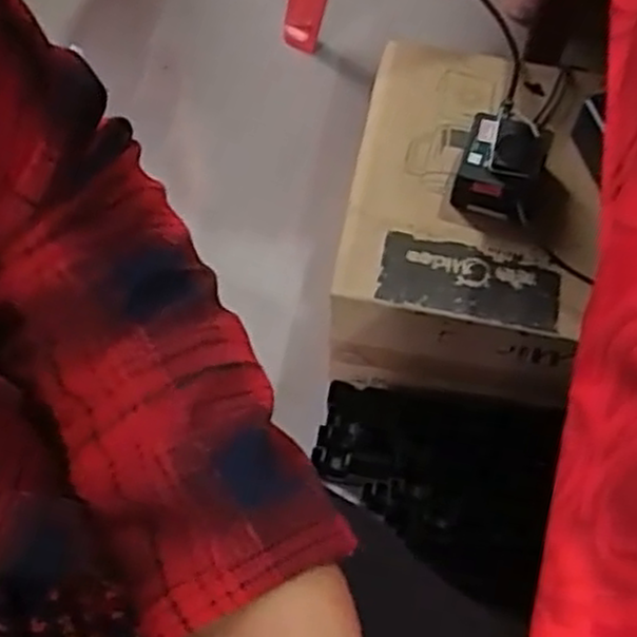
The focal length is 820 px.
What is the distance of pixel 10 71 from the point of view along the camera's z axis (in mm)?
232

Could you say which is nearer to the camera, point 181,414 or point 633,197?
point 181,414

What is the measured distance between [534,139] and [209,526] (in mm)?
638

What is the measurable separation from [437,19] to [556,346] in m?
0.774

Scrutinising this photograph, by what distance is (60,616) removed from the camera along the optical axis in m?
0.277

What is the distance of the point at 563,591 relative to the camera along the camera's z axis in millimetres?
341

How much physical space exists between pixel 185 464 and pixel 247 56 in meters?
1.143

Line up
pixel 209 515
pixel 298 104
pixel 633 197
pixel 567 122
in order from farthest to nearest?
1. pixel 298 104
2. pixel 567 122
3. pixel 633 197
4. pixel 209 515

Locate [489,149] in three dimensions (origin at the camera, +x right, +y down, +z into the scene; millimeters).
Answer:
(160, -158, 775)

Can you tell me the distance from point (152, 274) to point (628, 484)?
0.708 feet

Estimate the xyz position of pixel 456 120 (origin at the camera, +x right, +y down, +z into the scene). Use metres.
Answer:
(0.142, -0.204, 0.860)

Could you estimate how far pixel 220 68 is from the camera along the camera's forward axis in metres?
1.309

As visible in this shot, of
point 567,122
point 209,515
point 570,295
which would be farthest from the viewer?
point 567,122

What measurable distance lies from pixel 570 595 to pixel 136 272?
221 mm

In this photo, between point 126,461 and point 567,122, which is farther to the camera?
point 567,122

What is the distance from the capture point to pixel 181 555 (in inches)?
8.74

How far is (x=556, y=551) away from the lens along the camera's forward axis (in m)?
0.355

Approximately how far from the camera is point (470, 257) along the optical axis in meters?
0.778

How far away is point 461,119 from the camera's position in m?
0.858

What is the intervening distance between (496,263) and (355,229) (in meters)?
0.136

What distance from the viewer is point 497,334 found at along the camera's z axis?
73.8cm

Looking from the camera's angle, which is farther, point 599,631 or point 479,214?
point 479,214

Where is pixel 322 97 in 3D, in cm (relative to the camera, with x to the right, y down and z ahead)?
(0.5, -32.3, 121.0)
